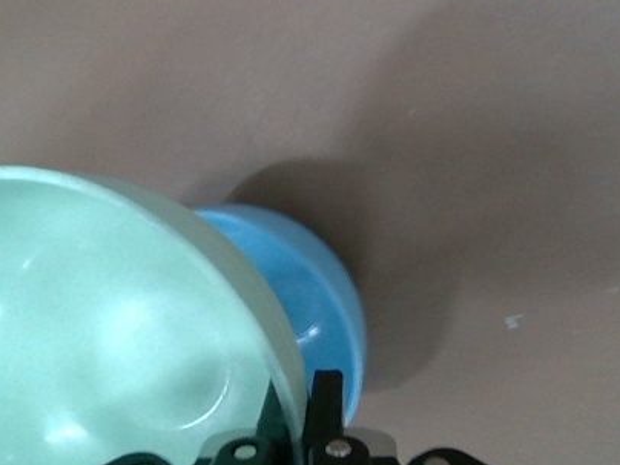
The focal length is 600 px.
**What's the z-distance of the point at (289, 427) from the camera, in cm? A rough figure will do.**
~14 centimetres

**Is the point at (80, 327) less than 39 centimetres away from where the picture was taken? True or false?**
true

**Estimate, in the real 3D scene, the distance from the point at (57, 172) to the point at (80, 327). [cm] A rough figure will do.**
~8 centimetres

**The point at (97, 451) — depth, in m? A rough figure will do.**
~0.20 metres

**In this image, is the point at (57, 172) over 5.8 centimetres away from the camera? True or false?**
true

